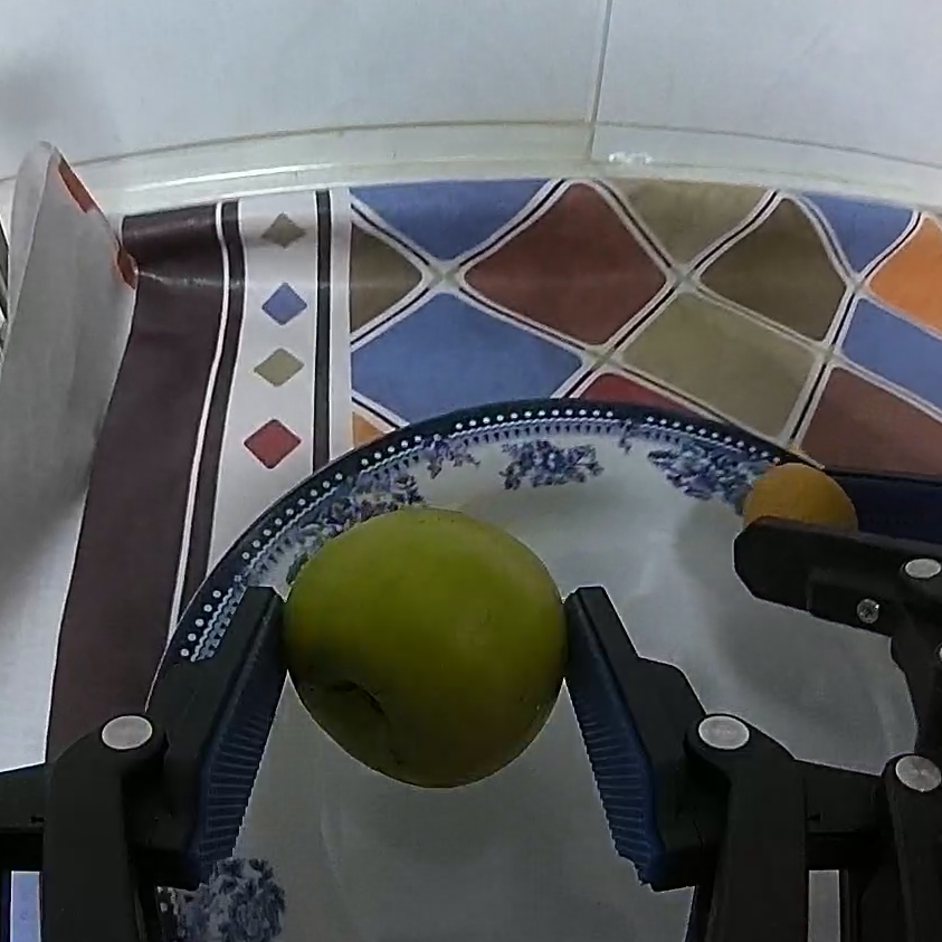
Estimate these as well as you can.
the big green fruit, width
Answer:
45mm.
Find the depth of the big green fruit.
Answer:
94mm.
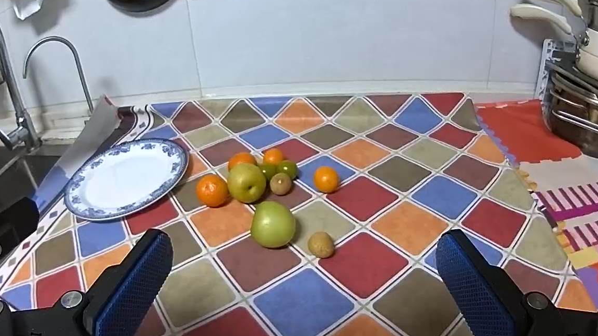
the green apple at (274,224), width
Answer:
44mm.
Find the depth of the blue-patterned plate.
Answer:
464mm.
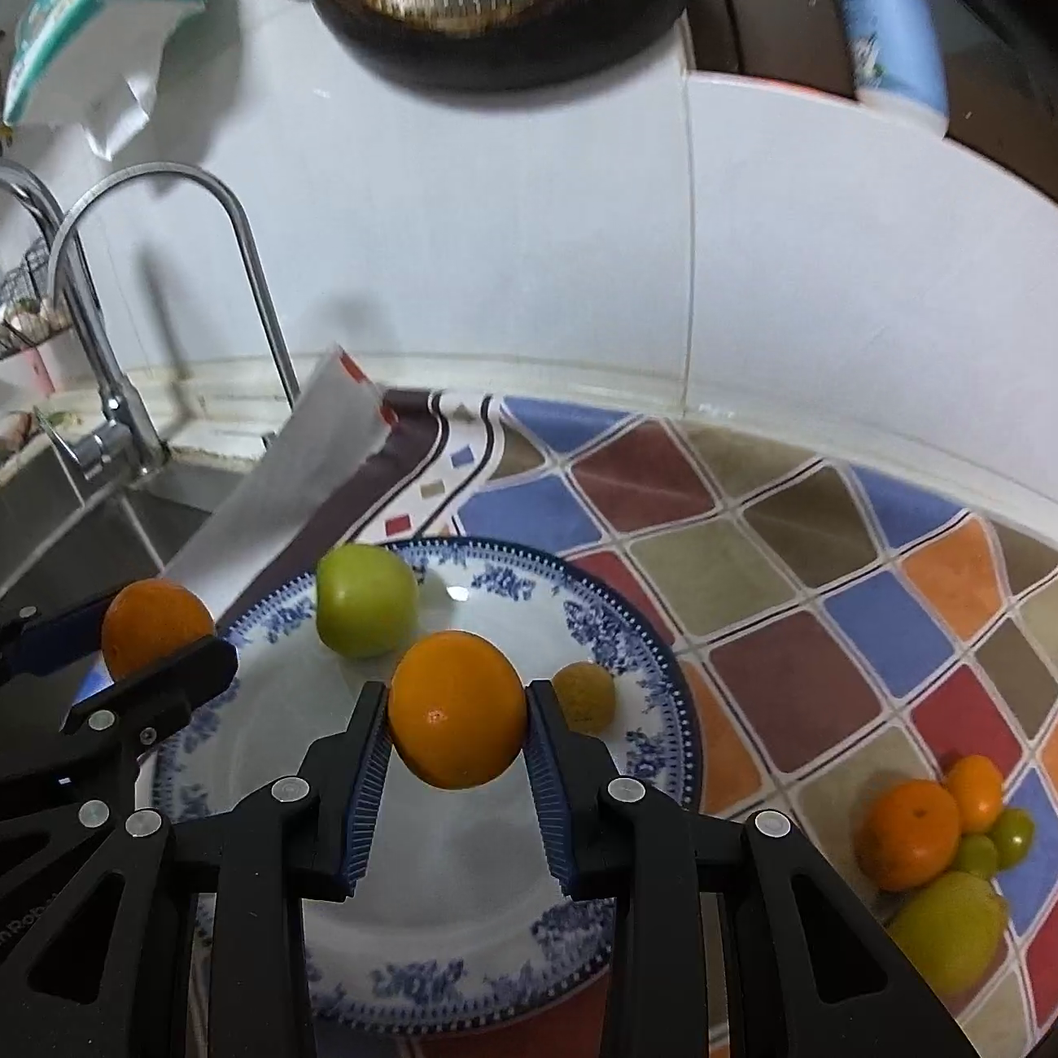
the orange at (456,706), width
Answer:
29mm.
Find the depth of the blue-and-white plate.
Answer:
128mm.
